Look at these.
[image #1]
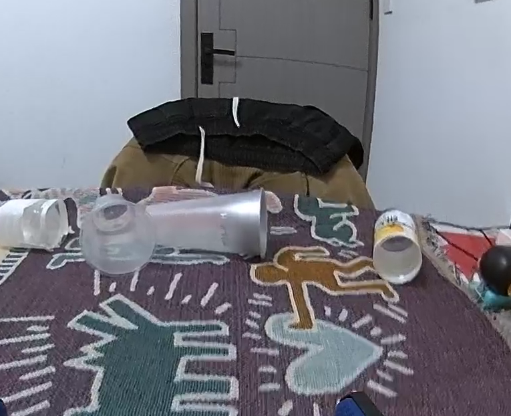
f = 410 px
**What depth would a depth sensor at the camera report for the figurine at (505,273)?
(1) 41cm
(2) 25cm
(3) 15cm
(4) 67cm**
(1) 41cm

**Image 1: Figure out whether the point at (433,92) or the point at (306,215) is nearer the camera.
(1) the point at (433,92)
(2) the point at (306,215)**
(2) the point at (306,215)

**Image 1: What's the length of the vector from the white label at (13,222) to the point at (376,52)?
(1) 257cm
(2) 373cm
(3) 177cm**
(3) 177cm

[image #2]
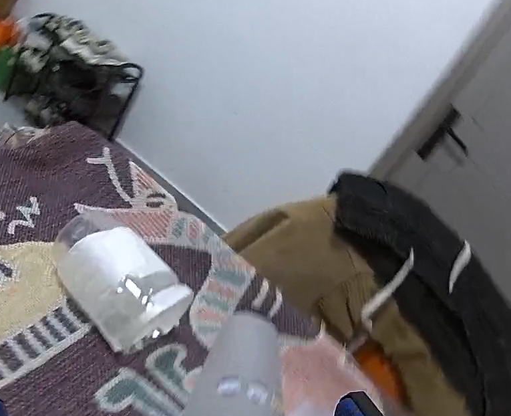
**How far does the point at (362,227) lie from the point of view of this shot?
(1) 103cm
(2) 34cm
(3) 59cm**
(3) 59cm

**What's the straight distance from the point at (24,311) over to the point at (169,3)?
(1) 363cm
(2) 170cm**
(2) 170cm

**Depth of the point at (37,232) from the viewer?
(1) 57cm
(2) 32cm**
(2) 32cm

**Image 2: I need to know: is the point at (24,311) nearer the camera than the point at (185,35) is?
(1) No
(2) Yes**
(2) Yes

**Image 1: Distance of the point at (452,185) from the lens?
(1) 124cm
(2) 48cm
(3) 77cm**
(1) 124cm

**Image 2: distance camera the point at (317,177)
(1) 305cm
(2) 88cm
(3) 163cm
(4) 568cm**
(3) 163cm

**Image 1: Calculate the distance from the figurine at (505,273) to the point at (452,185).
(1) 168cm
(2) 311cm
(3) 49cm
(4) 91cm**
(4) 91cm

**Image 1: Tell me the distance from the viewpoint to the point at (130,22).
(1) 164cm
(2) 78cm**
(1) 164cm

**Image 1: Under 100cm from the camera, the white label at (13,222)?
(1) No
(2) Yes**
(2) Yes

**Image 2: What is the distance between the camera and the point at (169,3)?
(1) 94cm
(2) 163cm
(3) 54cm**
(2) 163cm

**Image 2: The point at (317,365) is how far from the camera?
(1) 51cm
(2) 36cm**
(2) 36cm

